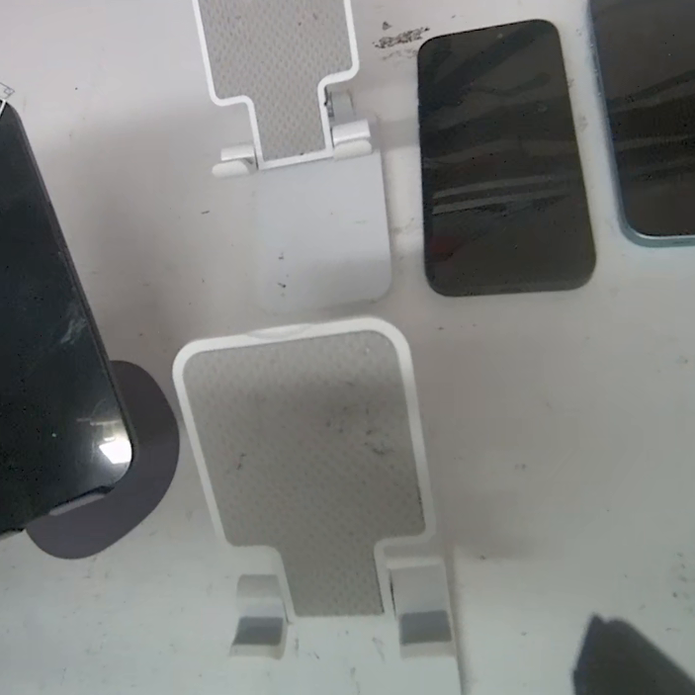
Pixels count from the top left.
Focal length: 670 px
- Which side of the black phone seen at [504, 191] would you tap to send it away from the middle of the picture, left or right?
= left
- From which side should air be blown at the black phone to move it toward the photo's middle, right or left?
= right
